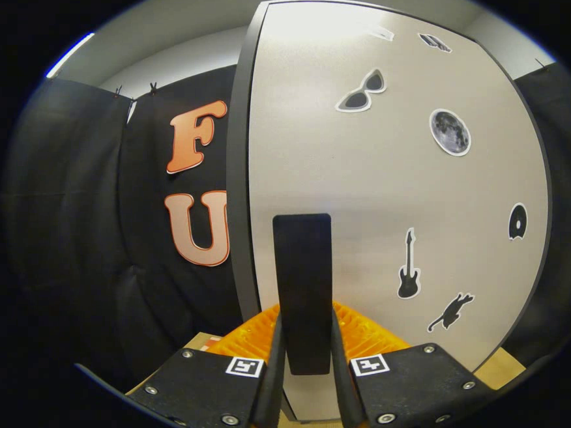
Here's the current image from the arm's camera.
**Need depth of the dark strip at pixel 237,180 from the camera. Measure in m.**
Looks like 0.170 m.

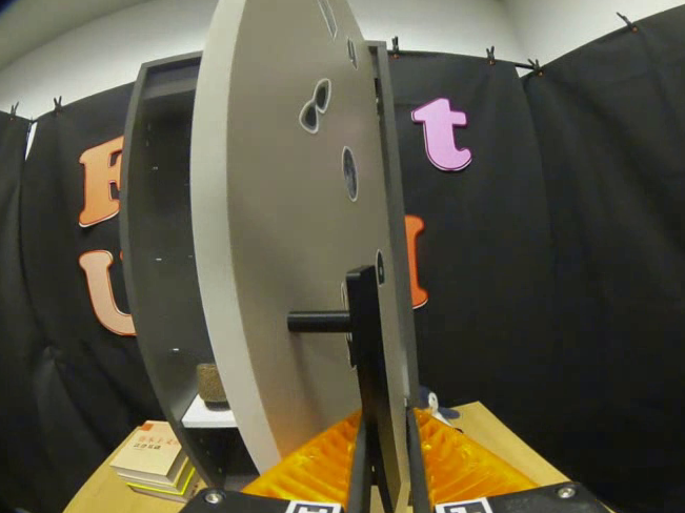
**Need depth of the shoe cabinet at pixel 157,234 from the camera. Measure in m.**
Looks like 0.489 m.

